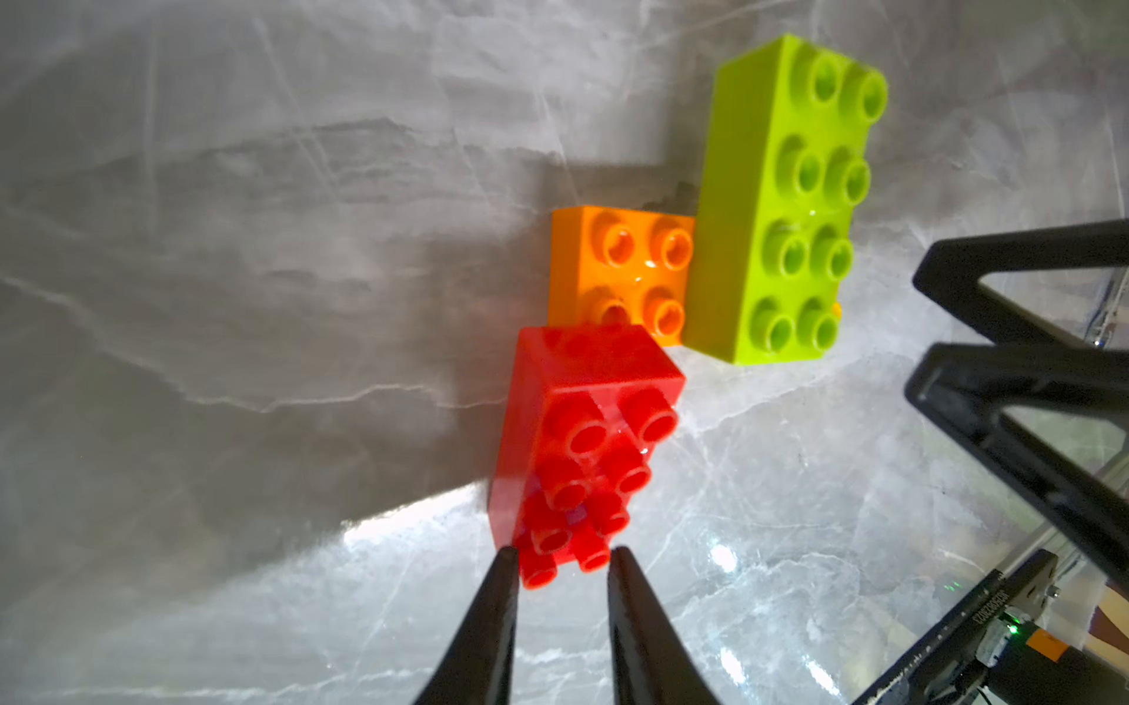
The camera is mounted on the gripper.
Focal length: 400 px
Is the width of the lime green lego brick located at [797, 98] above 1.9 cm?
Yes
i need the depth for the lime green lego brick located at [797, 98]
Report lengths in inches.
It's about 3.3 in away.
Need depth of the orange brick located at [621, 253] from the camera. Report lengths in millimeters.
Maybe 94 mm.
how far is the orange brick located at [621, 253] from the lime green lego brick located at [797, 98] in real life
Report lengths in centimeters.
4.7 cm or so.
